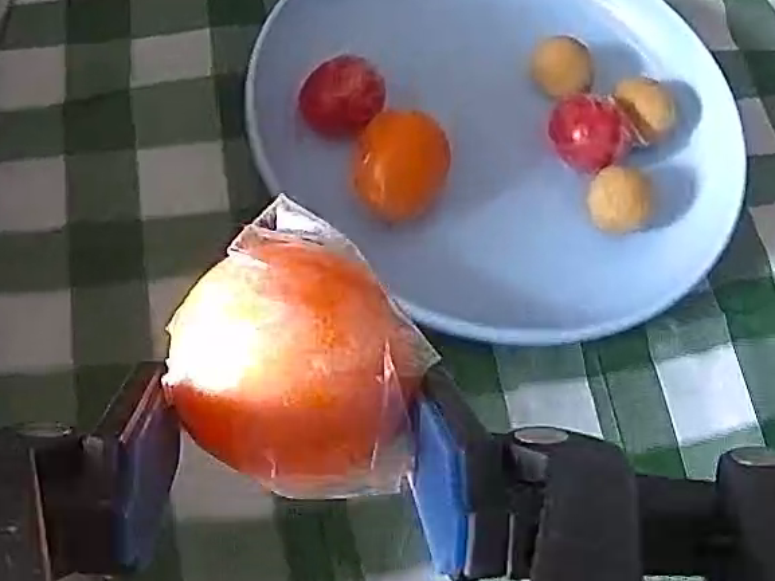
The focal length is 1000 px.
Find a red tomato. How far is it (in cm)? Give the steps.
Position in the image: (343, 90)
Edges: (310, 126), (371, 65)
Size in the image = sqrt((371 - 310)^2 + (126 - 65)^2) = 86 px
Real size ≈ 3.3 cm
Depth = focal length * real size / size in the image = 1000 * 3.3 / 86 = 38.4 cm
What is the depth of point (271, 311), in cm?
13.3
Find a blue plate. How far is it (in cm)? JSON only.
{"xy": [447, 4], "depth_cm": 42.5}
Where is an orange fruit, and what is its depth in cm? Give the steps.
Position in the image: (403, 150)
Edges: (370, 209), (429, 115)
Size in the image = sqrt((429 - 370)^2 + (209 - 115)^2) = 111 px
Real size ≈ 4.0 cm
Depth = focal length * real size / size in the image = 1000 * 4.0 / 111 = 36.0 cm
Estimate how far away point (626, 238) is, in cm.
36.6
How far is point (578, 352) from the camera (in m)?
0.345
